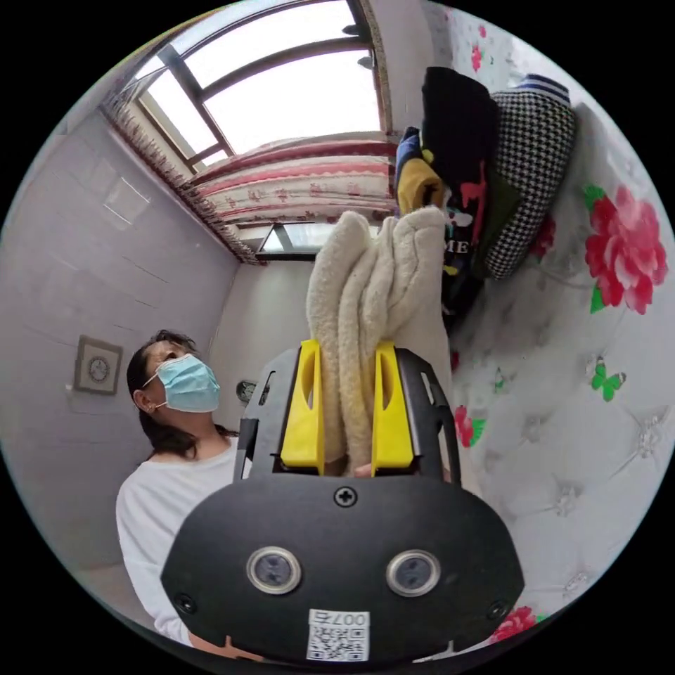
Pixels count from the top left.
Q: Which of the spot at pixel (450, 323) and the spot at pixel (380, 501) is at the front, depth-wise? Tell me briefly.
A: The spot at pixel (380, 501) is nearer the lens.
Q: How far does the camera sit from the spot at pixel (266, 418) in cm? A rough figure will do. Tell me briefly.
A: Estimated at 7 centimetres.
Q: Work out how far the spot at pixel (415, 379) is from the camera's viewpoint. Give it in cm. A rough figure will do. Tell me briefly.
A: The spot at pixel (415, 379) sits about 9 centimetres away.
Q: How far does the spot at pixel (380, 501) sit from the spot at pixel (266, 418) in cm? A rough figure will do. Tell me briefly.
A: They're about 5 centimetres apart.
Q: Say whether the spot at pixel (399, 401) is located less than 20 centimetres from the camera that shot this.
A: yes
Q: Tell me how far into the scene the spot at pixel (410, 423) sits, measured from the camera. Give it in cm. A rough figure will do. Tell me briefly.
A: Approximately 7 centimetres.
